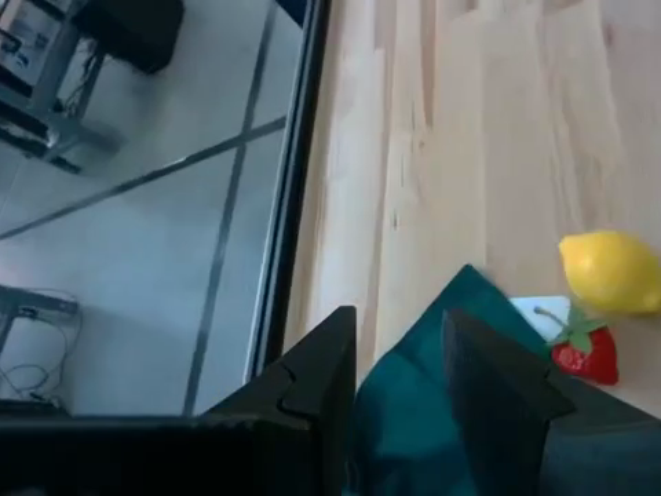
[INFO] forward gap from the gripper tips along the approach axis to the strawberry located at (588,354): 0.108 metres
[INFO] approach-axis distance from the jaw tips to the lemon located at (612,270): 0.119 metres
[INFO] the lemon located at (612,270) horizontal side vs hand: right
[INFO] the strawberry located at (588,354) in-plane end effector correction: 0.108 metres right / 0.077 metres down
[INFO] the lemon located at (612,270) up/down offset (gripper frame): 0.033 metres down
